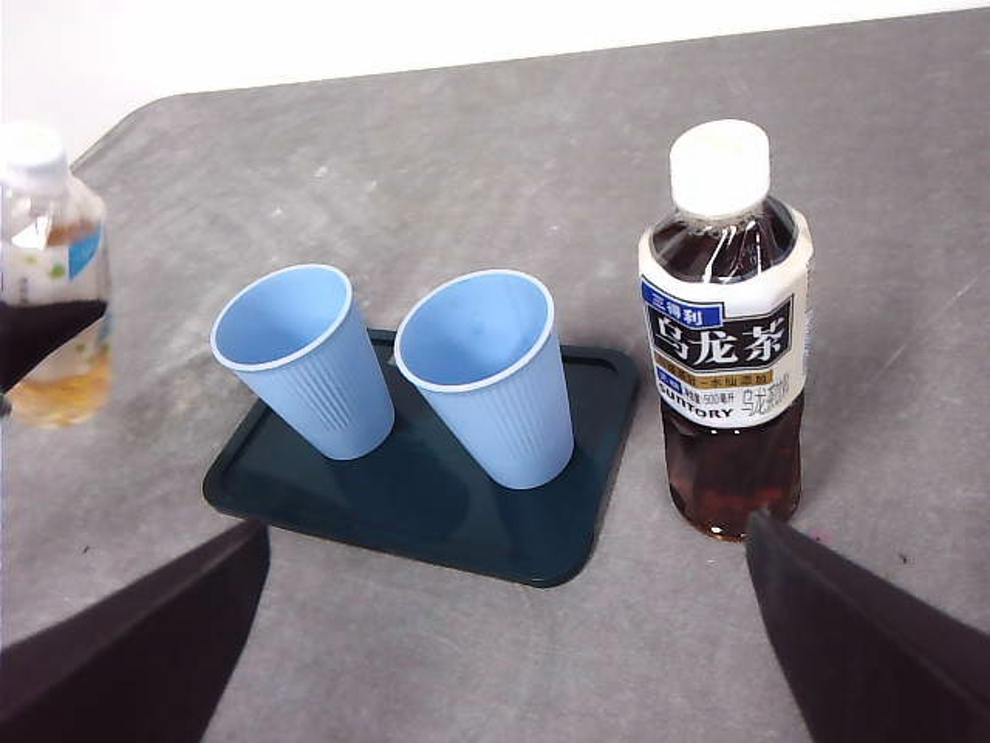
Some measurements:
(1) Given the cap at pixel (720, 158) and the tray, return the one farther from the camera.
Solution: The tray is deeper.
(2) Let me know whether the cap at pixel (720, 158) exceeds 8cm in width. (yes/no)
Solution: no
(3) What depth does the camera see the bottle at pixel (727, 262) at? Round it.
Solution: It's 23cm away.
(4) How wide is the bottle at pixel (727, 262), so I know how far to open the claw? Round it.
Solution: Best guess: 6cm.
